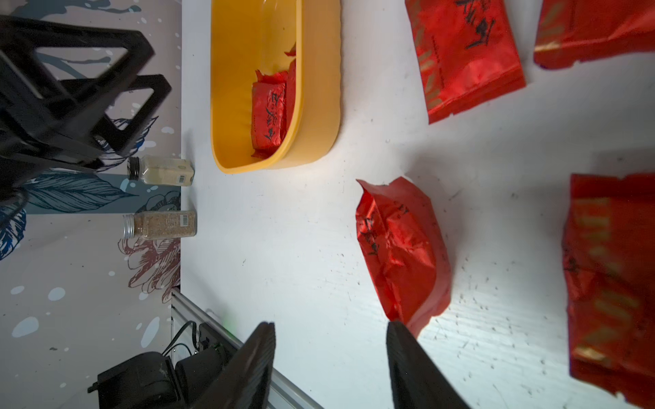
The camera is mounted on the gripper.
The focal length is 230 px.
end effector tip to the shallow mustard-yellow plastic storage box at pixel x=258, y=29 distance (centimetres) = 34.0
